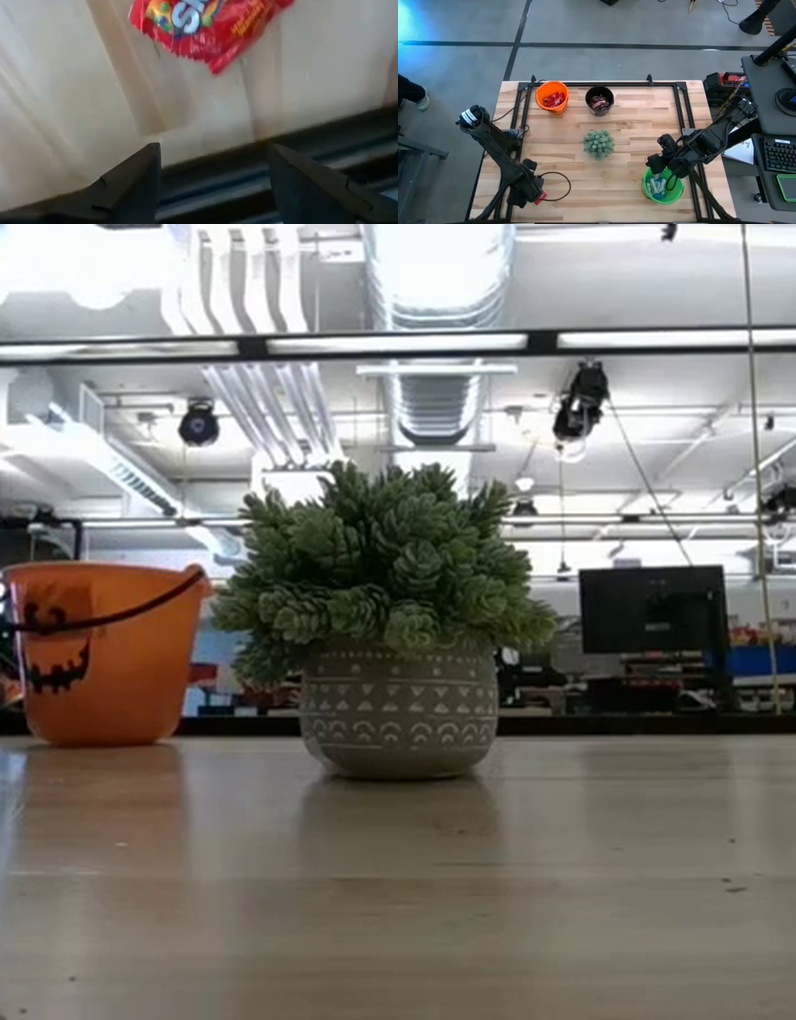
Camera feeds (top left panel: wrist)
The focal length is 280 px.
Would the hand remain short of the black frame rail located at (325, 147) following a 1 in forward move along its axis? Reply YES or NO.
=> YES.
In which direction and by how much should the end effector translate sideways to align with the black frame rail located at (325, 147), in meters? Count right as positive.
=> 0.08
